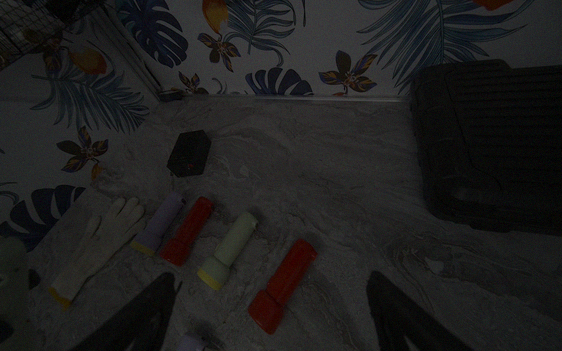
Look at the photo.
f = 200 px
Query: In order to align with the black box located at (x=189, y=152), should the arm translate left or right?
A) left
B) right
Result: A
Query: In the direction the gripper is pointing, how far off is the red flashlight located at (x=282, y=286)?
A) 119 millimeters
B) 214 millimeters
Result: A
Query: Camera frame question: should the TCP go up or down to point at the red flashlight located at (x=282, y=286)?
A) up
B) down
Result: B
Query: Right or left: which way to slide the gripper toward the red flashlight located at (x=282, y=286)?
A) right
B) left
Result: A
